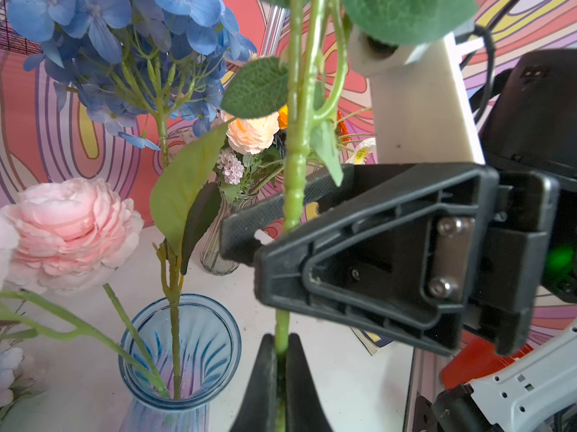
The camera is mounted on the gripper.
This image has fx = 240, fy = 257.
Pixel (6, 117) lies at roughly 376 millimetres from the camera.
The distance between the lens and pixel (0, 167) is 394 millimetres.
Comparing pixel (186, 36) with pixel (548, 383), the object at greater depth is pixel (548, 383).
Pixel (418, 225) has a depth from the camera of 94 millimetres.
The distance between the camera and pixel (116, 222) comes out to 151 millimetres.
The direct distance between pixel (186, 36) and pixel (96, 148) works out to 467 millimetres.
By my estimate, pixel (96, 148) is 499 millimetres from the camera.
